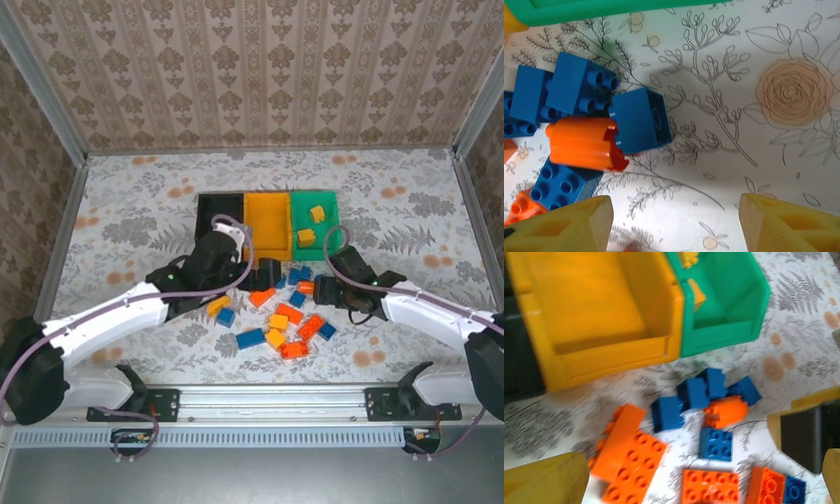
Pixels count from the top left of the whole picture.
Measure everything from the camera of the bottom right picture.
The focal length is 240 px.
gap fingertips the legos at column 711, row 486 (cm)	16.5
